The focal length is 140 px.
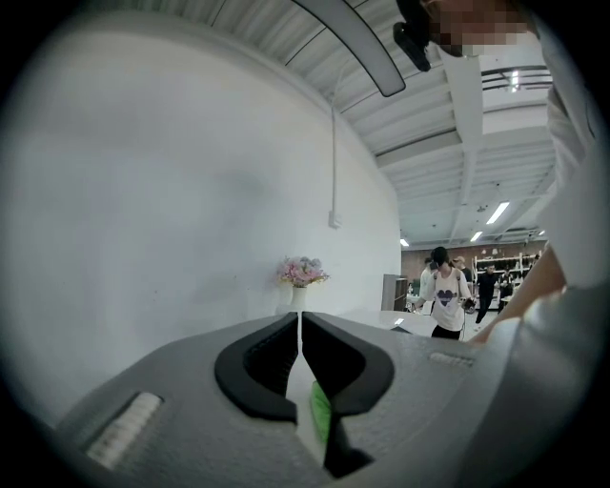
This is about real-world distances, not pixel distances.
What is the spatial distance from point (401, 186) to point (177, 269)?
3.041 meters

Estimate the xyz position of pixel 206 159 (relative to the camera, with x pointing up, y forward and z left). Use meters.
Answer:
(0.294, 0.417, 0.334)

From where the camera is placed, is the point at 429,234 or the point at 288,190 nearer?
the point at 288,190

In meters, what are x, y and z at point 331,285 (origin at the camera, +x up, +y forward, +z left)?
(-0.251, 0.808, -0.178)

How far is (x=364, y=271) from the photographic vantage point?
1.113 m

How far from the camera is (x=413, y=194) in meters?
2.332

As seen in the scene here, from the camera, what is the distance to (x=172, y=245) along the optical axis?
348mm

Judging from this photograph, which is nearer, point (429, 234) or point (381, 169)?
point (381, 169)

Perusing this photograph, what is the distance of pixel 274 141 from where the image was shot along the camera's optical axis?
2.018 ft

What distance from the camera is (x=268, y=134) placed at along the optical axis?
0.595 metres

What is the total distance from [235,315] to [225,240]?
10.41 inches

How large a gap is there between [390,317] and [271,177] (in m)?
1.067

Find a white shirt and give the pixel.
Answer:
(446,298)

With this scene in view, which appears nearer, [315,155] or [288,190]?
[288,190]

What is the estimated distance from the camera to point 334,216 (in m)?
0.815

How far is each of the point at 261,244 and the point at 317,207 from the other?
0.396m

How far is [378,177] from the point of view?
1.637 metres

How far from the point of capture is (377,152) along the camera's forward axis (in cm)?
161.9
